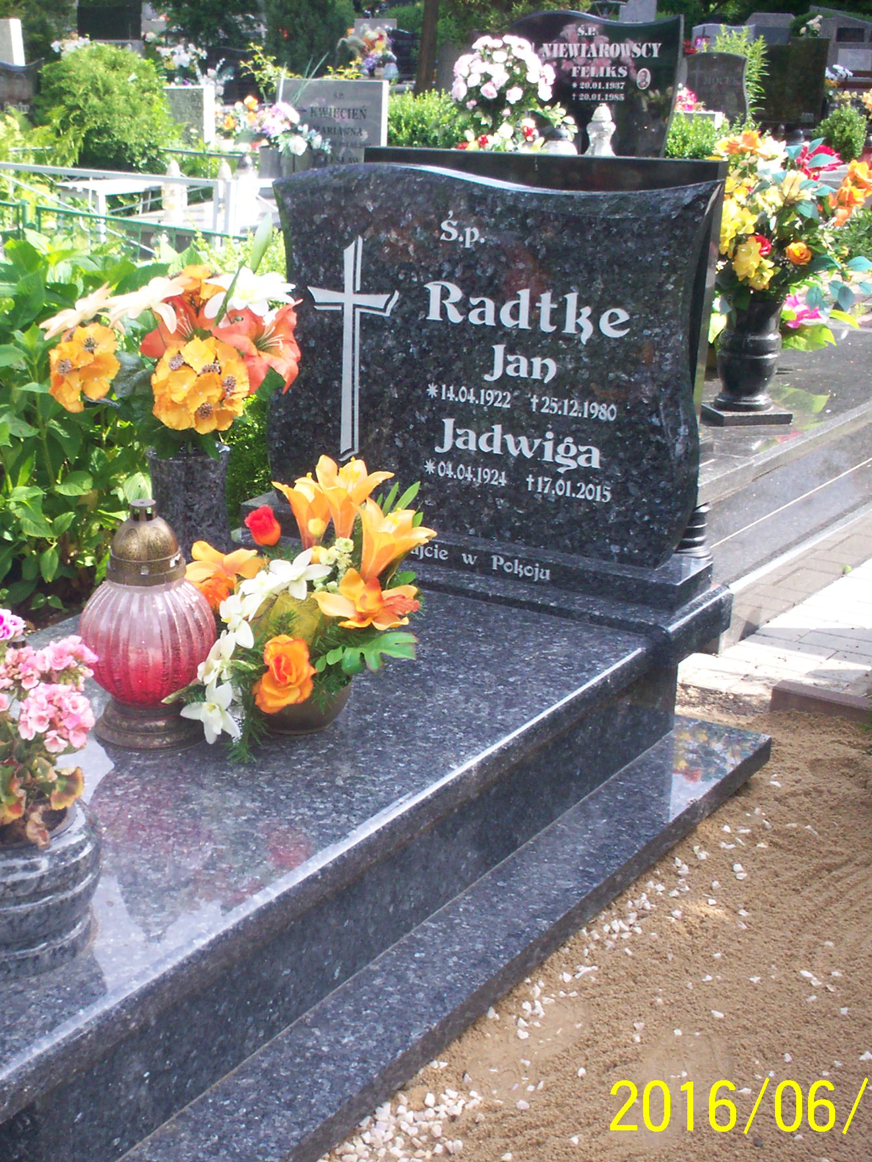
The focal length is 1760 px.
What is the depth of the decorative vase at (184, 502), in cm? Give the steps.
Edge pixels: (188, 451), (188, 557)
True span ≈ 18.7 cm
Span in the image = 557 − 451 = 106 px
Depth = focal length × true span ÷ span in the image = 1760 × 18.7 ÷ 106 = 310.5 cm
